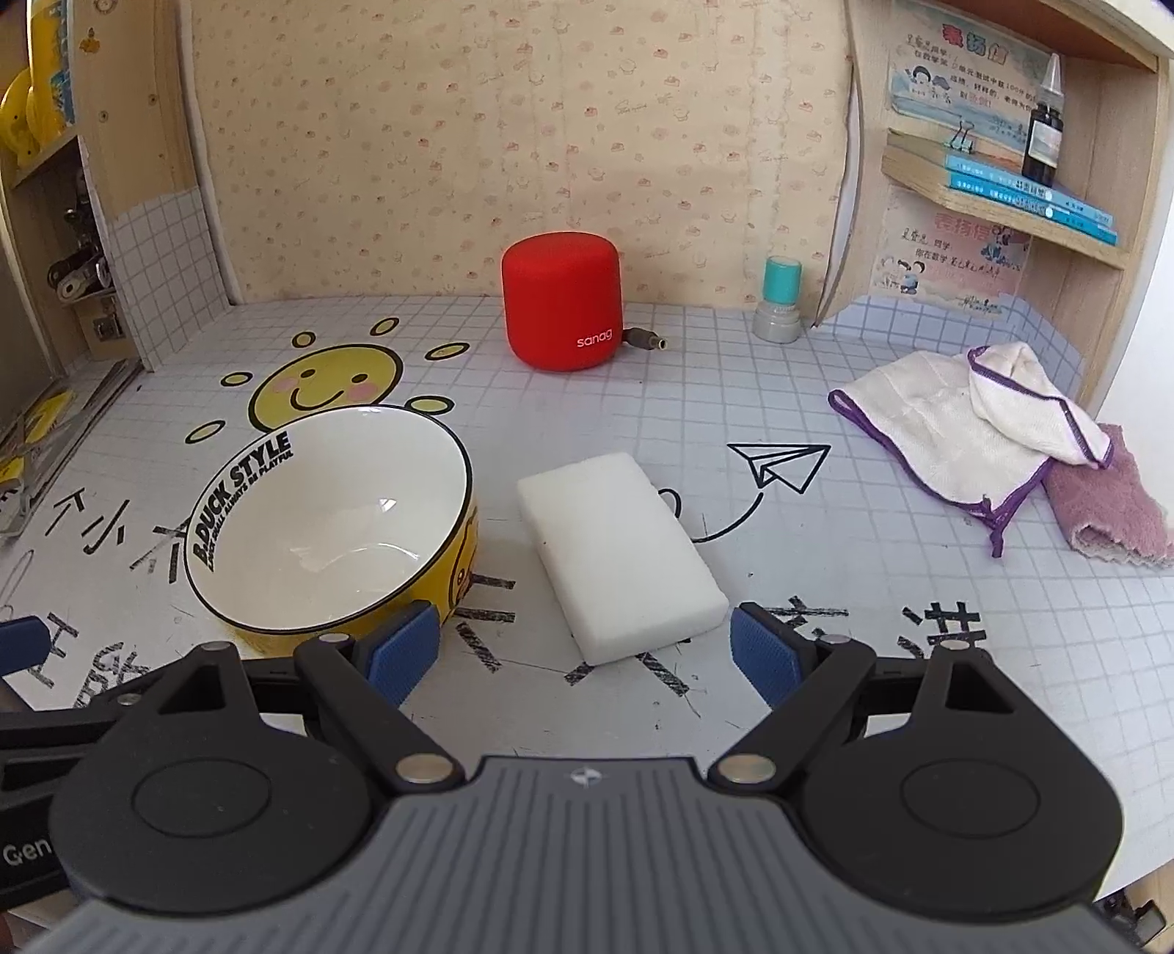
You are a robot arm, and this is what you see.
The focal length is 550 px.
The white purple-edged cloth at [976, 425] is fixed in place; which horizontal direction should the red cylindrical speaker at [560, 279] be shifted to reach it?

Right

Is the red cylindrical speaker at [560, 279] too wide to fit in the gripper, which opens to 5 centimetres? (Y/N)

Y

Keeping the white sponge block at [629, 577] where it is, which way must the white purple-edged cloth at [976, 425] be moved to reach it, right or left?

Left

